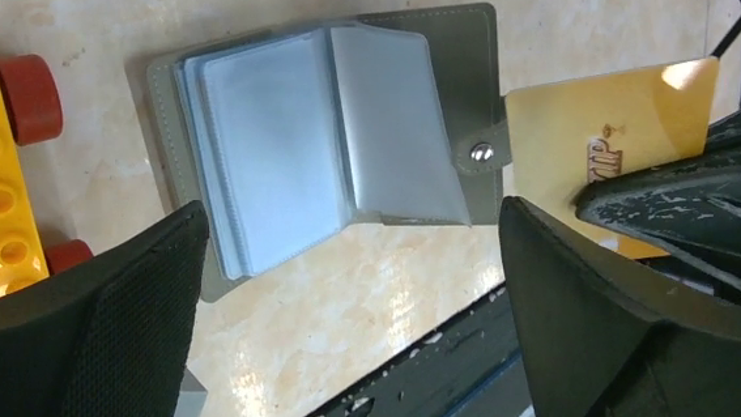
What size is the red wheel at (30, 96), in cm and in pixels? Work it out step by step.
Physical span ≈ 2.5 cm
Opposite edges: (20, 57), (43, 140)
Span in pixels = sqrt((43 - 20)^2 + (140 - 57)^2) = 86 px
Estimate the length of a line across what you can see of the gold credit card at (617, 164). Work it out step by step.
Physical span ≈ 5.2 cm
Opposite edges: (516, 177), (697, 155)
Span in pixels = sqrt((697 - 516)^2 + (177 - 155)^2) = 182 px
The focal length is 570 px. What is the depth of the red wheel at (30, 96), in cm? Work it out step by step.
Depth = focal length * physical span / span in pixels = 570 * 2.5 / 86 = 16.6 cm
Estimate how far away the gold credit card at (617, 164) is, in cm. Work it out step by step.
Depth = focal length * physical span / span in pixels = 570 * 5.2 / 182 = 16.3 cm
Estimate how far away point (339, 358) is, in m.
0.303
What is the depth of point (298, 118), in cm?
24.2
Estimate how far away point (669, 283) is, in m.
0.091
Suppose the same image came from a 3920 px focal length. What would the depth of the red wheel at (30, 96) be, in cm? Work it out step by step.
Depth = focal length * physical span / span in pixels = 3920 * 2.5 / 86 = 114.0 cm
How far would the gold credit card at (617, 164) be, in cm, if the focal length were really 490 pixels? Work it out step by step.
Depth = focal length * physical span / span in pixels = 490 * 5.2 / 182 = 14.0 cm
